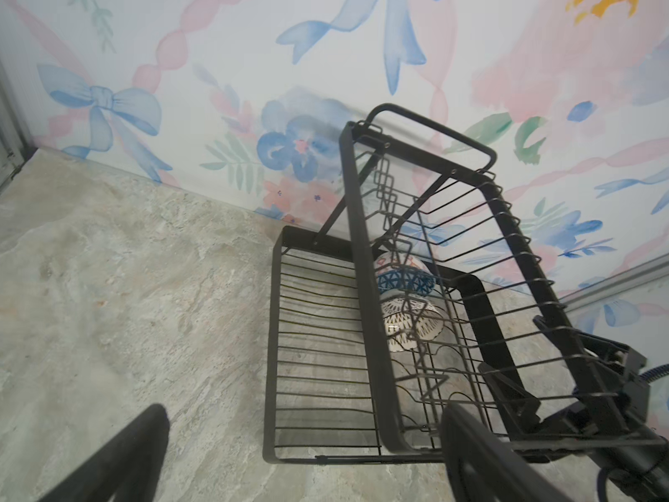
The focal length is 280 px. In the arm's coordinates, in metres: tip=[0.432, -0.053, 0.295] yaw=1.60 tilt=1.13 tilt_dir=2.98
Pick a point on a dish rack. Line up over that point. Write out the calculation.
Dish rack: pixel (357, 400)
Spot straight below the gripper: (206, 459)
Error right in the picture ≈ 0.197 m
Error up in the picture ≈ 0.067 m
Picture right, in the arm's axes = (cos(yaw), sin(yaw)) = (cos(1.60), sin(1.60)) = (-0.029, 1.000)
Picture up, in the arm's axes = (-sin(yaw), cos(yaw)) = (-1.000, -0.029)
Move = error right * picture right + error up * picture up = 0.197 * (-0.029, 1.000) + 0.067 * (-1.000, -0.029) = (-0.073, 0.195) m
Target = tip + move = (0.432, -0.053) + (-0.073, 0.195) = (0.359, 0.142) m
Length of the move = sqrt((-0.073)^2 + 0.195^2) = 0.208 m
Lined up before moving (within 0.02 m)? 0.208 >= 0.02, so no
